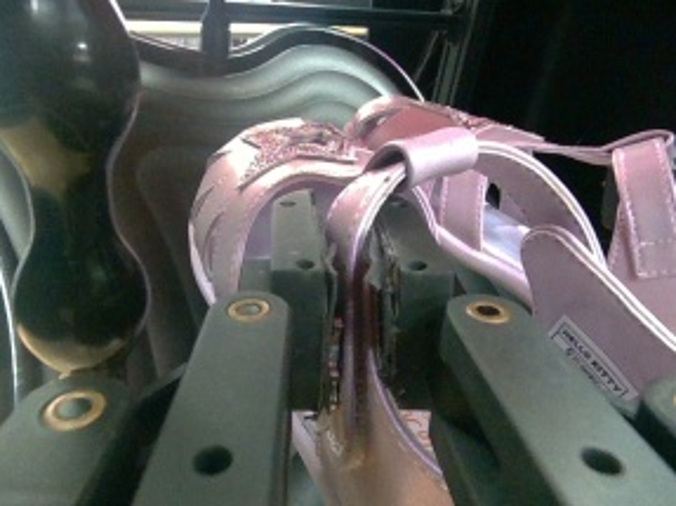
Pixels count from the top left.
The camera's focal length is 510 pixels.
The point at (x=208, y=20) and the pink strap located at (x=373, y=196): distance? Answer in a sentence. A straight line from the point at (x=208, y=20) to the pink strap located at (x=373, y=196) would be 224 millimetres long.
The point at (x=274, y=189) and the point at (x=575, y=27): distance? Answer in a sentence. A straight line from the point at (x=274, y=189) to the point at (x=575, y=27) would be 1409 millimetres long.
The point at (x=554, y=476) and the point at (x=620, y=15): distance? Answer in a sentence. A straight line from the point at (x=554, y=476) to the point at (x=620, y=15) would be 1452 millimetres long.
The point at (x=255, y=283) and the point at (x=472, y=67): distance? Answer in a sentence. A straight line from the point at (x=255, y=283) to the point at (x=472, y=67) would be 1478 millimetres long.
